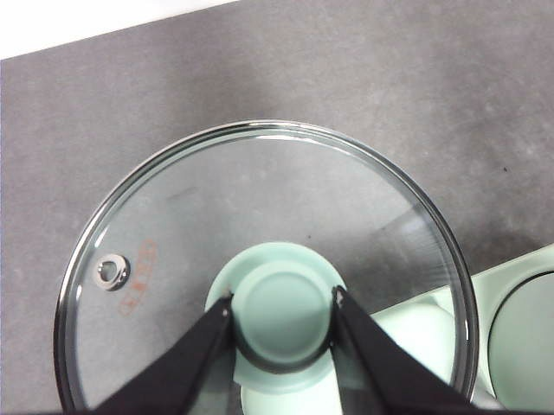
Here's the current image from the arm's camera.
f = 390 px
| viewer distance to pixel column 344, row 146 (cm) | 17 |
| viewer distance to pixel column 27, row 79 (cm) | 41 |
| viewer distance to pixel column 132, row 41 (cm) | 44 |
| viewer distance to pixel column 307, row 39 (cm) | 45 |
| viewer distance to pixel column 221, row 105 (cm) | 42 |
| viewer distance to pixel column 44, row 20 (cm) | 39 |
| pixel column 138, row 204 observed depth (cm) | 15 |
